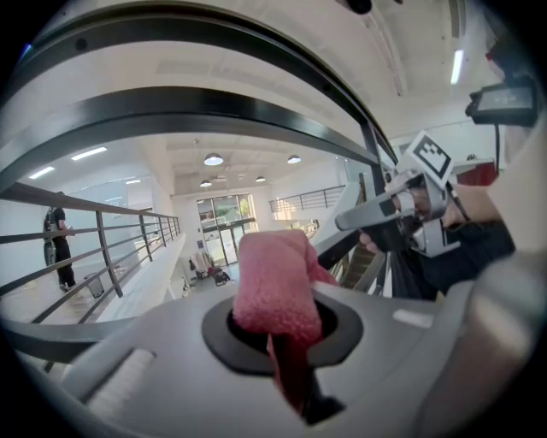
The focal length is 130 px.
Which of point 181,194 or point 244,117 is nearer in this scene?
point 244,117

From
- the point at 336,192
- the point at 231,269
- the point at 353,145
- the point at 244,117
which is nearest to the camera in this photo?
the point at 244,117

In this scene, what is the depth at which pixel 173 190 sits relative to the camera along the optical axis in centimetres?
531.9

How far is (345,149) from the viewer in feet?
0.724

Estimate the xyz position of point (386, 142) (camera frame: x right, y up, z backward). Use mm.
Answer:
(729, 464, -614)

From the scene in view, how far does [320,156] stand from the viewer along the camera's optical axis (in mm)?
5314

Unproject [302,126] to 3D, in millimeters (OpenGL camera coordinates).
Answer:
(36, 111, -144)

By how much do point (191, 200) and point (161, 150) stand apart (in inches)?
134.33

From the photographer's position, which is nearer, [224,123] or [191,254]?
[224,123]

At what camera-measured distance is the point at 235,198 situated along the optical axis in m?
7.543

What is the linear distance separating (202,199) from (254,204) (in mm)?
2990

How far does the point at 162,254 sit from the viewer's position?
211.5cm

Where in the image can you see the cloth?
(278,287)

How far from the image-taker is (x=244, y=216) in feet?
25.278

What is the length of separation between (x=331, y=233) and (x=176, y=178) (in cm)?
704.2

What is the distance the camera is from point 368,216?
147 millimetres

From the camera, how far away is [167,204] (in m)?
4.447

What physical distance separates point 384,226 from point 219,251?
7.820 m
